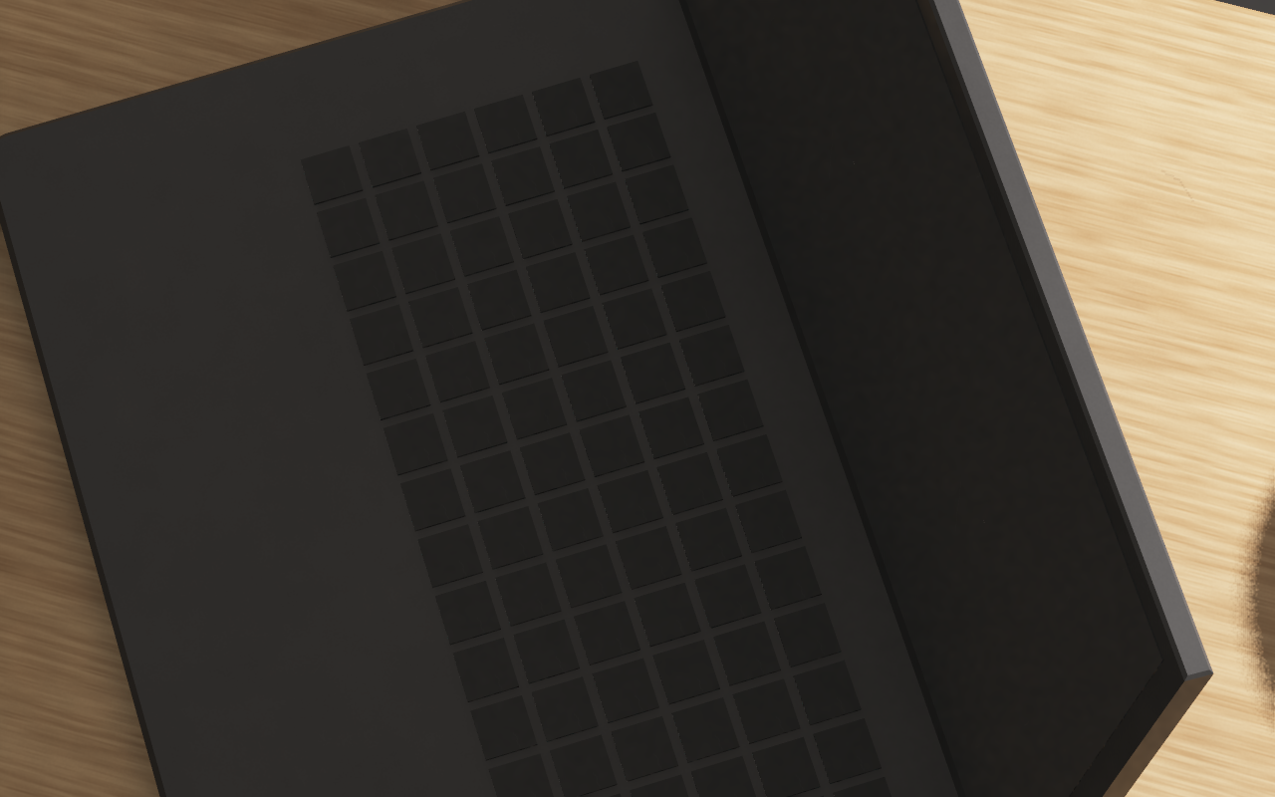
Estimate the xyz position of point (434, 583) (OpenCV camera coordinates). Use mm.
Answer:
(-61, 56, 1298)

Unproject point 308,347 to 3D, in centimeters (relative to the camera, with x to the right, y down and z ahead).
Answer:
(-10.2, -1.6, 132.9)

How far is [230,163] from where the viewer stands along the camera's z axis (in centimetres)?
135.3

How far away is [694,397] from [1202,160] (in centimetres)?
18.1

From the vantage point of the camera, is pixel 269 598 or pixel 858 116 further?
pixel 269 598

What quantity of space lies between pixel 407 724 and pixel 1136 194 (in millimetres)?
285

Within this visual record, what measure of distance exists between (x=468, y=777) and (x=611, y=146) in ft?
0.687

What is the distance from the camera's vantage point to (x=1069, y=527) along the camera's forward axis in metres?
1.122

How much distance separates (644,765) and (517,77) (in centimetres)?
23.1

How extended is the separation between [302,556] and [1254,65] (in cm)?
34.1

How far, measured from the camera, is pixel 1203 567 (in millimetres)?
1306

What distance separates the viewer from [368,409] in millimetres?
1321

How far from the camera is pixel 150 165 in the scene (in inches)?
53.30

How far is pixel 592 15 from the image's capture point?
4.488 feet

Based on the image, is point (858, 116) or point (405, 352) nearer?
point (858, 116)

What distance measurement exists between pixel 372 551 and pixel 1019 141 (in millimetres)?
245

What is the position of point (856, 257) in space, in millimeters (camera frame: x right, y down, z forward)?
(63, -41, 1248)

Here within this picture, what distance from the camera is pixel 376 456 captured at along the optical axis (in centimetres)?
131.5

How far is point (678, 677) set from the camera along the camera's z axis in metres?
1.285

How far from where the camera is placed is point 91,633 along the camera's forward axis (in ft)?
4.298
